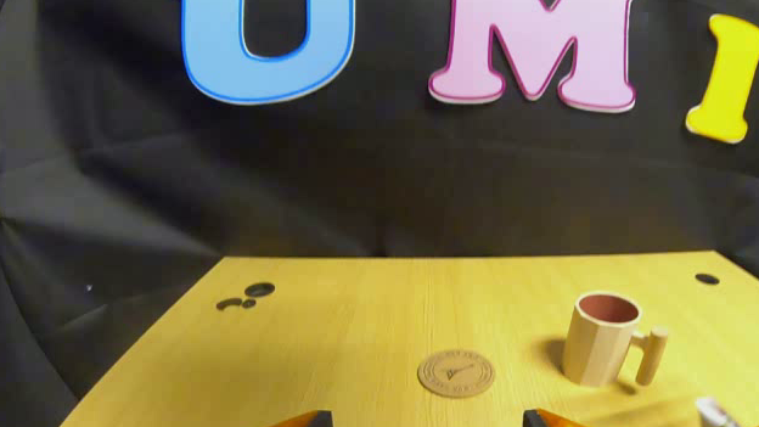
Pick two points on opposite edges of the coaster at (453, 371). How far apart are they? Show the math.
Physical size ~ 8.8 cm
Opposite edges: (417, 373), (493, 373)
Apparent size = 493 - 417 = 76 px
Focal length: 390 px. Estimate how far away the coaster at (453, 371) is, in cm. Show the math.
Distance = focal length * physical size / apparent size = 390 * 8.8 / 76 = 45.2 cm
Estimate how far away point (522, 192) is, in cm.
65.0
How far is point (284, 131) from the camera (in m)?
0.559
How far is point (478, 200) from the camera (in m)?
0.655
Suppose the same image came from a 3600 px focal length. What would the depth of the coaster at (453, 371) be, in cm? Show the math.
Distance = focal length * physical size / apparent size = 3600 * 8.8 / 76 = 416.8 cm
